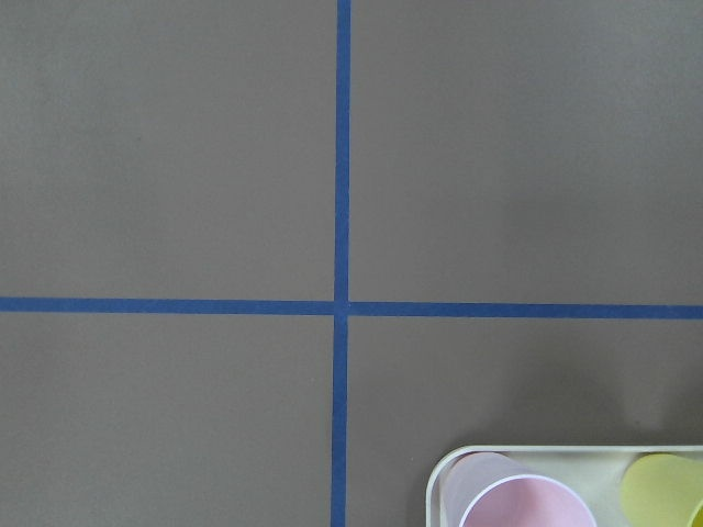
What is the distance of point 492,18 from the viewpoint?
1.233ft

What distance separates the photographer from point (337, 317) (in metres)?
0.355

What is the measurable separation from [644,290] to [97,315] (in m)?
0.383

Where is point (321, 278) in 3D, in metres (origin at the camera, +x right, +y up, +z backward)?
(-0.021, -0.008, -0.356)

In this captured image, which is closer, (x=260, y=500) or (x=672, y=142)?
(x=260, y=500)

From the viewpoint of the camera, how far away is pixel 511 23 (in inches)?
14.81

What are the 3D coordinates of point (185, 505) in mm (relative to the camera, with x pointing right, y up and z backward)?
(-111, -160, -341)

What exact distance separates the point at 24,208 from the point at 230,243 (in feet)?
0.470

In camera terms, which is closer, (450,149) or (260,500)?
(260,500)

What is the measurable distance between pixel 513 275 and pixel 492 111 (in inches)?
4.71

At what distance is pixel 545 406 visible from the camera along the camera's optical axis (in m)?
0.355

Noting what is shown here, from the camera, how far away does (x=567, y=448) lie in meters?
0.343

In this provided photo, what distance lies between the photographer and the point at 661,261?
36.7cm

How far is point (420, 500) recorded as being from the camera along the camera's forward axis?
13.63 inches

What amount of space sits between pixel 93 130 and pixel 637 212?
39.2cm

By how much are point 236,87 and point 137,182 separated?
97 mm

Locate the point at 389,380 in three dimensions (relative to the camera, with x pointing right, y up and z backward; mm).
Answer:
(26, -79, -352)

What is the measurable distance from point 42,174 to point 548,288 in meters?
0.363

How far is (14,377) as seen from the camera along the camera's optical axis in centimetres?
34.3

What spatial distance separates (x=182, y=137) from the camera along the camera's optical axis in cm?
36.0
